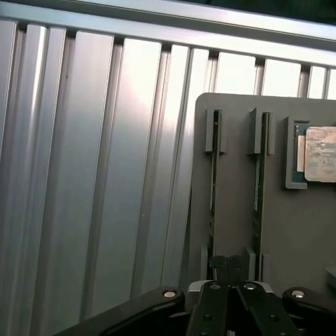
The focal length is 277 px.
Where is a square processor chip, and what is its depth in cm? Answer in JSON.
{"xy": [328, 154], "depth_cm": 21.5}
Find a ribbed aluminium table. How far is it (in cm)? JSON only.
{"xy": [90, 175], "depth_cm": 22.7}
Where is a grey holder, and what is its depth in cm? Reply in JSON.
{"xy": [300, 231], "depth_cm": 22.7}
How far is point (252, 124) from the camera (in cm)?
21.6
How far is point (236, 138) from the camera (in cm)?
22.5
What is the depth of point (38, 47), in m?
0.225
